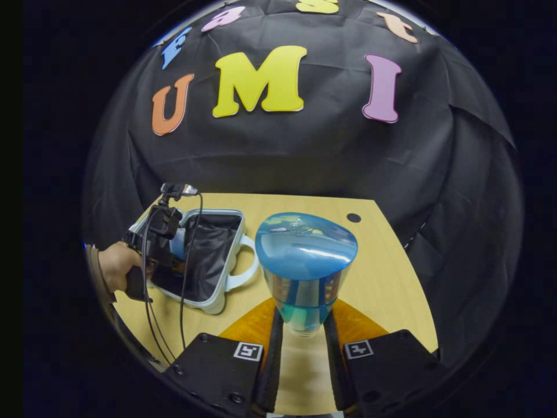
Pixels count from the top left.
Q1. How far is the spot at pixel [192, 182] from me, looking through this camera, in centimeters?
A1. 84.0

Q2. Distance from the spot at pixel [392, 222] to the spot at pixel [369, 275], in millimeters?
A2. 571

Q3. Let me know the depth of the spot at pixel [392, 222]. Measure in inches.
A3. 34.3

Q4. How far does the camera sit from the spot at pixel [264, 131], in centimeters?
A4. 67.6

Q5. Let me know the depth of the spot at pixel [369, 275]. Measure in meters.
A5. 0.441

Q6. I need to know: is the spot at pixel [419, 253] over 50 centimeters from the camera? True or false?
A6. true

